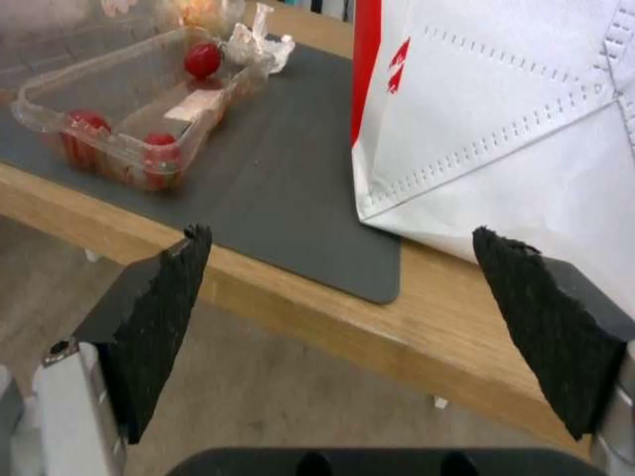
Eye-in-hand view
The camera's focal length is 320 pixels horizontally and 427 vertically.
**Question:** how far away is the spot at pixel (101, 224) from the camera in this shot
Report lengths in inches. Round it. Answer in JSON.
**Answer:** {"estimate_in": 7}

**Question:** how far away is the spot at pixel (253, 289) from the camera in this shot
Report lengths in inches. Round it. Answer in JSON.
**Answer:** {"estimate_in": 7}

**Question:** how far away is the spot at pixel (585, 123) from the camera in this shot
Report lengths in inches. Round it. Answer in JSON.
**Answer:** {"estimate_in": 6}

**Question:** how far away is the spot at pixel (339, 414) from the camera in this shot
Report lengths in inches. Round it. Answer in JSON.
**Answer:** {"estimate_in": 36}

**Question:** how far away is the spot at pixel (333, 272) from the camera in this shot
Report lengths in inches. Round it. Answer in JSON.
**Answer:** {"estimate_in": 8}

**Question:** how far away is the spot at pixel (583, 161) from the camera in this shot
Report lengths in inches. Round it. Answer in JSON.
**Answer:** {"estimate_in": 6}

